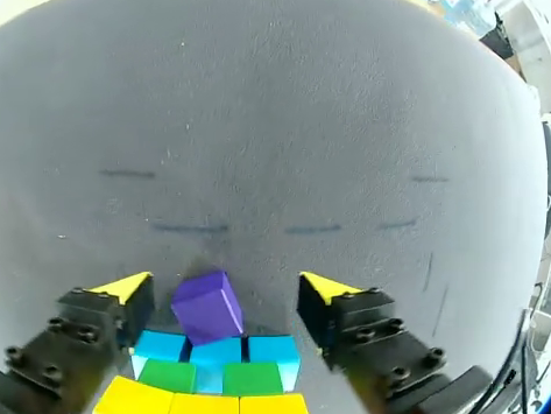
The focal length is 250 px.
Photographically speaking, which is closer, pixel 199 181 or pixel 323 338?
pixel 323 338

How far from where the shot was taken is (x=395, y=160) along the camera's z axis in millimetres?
155

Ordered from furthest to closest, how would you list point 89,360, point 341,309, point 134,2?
point 134,2, point 341,309, point 89,360

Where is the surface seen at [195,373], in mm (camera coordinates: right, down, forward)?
(-38, 91, 105)

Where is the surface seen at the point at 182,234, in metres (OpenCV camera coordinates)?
(-0.054, 0.017, 0.137)

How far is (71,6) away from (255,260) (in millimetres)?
270

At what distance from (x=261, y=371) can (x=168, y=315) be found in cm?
7.0

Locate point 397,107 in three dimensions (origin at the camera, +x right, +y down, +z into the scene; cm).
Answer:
(9.2, -6.8, 15.3)

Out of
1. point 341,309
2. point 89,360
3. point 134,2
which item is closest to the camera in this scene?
point 89,360

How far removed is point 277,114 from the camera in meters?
0.140

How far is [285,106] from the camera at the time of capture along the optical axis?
141 millimetres

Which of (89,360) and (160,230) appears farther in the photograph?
(160,230)

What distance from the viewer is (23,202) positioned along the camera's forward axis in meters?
0.114

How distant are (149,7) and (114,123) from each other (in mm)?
97

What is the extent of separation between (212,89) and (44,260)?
0.581 ft

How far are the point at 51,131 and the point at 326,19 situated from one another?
22.1 centimetres

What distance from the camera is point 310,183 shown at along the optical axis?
0.479ft

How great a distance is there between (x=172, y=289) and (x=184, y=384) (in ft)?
0.204

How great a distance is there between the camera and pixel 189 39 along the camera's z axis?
128 millimetres

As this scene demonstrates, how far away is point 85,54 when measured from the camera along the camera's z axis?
0.377 ft

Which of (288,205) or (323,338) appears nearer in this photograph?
(323,338)

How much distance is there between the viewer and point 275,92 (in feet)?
0.457

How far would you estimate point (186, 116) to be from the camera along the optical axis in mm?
132
